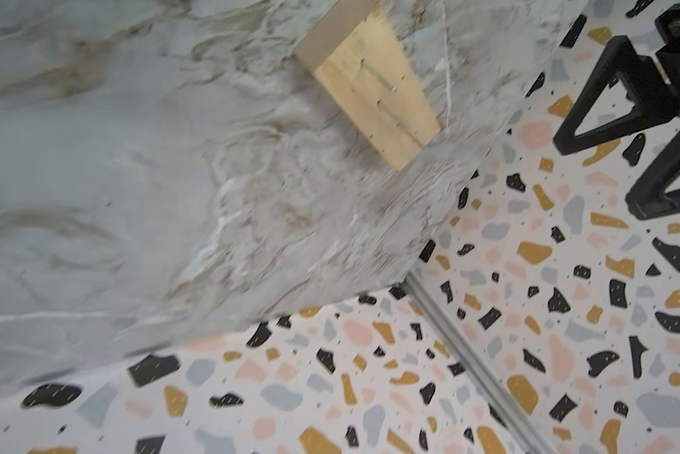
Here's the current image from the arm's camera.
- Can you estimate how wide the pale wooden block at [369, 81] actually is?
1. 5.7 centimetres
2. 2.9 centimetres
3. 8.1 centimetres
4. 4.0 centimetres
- 3.
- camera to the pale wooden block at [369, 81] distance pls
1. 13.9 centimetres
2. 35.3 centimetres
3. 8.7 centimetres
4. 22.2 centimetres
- 2.
